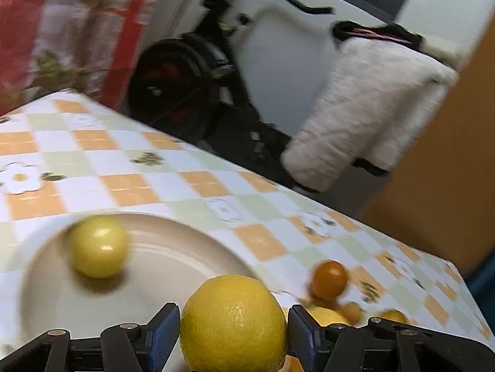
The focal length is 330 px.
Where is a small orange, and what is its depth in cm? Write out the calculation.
Pixel: (328, 282)
Edges: (322, 299), (335, 261)
Span in the image = √((335 - 322)² + (299 - 261)²) = 40 px
Real span ≈ 4.2 cm
Depth = focal length × real span / span in the image = 330 × 4.2 / 40 = 34.6 cm
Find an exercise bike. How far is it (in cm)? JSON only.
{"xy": [179, 79], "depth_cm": 115.6}
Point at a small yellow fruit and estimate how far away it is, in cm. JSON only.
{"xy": [99, 244], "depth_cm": 21.8}
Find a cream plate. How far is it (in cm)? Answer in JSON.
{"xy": [172, 258], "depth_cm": 28.6}
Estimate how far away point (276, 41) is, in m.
1.220
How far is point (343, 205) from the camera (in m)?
1.198
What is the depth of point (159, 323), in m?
0.117
